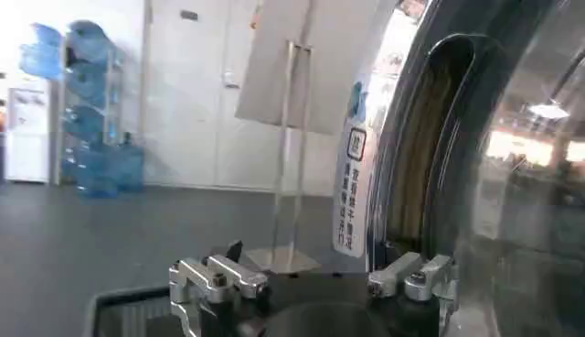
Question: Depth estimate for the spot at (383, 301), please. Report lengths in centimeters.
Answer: 13.5 centimeters, roughly.

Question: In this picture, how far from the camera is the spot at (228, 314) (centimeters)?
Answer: 12.3 centimeters, roughly.

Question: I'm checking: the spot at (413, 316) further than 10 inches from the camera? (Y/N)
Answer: N.

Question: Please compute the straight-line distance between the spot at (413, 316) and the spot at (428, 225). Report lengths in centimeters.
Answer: 14.8 centimeters

